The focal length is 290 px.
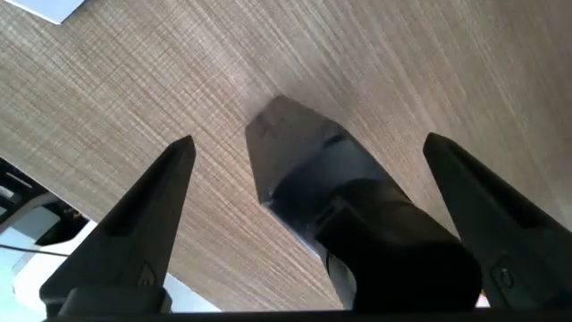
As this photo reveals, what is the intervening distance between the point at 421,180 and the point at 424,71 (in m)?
0.081

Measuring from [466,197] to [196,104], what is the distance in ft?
0.474

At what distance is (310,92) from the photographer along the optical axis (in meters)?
0.185

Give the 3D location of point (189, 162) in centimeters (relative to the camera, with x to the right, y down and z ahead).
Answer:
(-4.0, 0.1, 12.1)

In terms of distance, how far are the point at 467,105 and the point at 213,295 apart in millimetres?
232

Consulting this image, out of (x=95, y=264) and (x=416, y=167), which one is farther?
(x=416, y=167)

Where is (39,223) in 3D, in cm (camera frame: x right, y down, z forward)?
(-57.1, 14.6, 67.5)

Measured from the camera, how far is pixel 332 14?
174 mm

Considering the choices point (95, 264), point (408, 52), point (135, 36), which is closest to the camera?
point (95, 264)

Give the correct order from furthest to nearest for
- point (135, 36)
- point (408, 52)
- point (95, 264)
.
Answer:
point (408, 52), point (135, 36), point (95, 264)

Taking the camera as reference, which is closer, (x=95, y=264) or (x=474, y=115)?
(x=95, y=264)

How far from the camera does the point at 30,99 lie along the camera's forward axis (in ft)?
0.510

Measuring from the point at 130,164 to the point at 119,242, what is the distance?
11.7 cm

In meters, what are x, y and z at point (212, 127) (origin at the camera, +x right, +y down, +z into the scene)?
(-0.045, -0.020, 0.180)

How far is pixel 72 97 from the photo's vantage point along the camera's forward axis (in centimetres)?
15.9

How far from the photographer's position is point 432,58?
0.639ft

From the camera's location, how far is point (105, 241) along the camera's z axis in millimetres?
73

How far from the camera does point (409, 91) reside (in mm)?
199

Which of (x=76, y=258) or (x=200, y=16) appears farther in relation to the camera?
(x=200, y=16)

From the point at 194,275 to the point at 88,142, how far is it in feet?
0.364

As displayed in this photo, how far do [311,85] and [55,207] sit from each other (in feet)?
2.512

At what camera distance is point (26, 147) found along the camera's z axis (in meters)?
0.161

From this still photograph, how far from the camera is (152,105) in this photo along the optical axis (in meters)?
0.169
